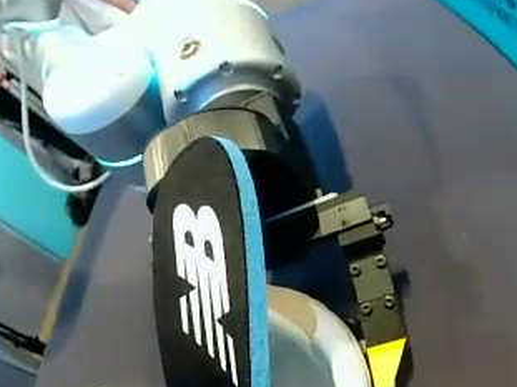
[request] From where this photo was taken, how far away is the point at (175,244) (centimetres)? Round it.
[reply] Around 12 cm
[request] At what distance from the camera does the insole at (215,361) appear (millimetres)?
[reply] Around 97 mm
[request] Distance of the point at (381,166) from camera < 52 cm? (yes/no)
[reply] Yes
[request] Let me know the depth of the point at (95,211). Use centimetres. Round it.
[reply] Around 54 cm
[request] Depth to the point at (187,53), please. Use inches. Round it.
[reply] Around 8 in
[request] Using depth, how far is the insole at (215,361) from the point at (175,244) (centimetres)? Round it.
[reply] Around 4 cm
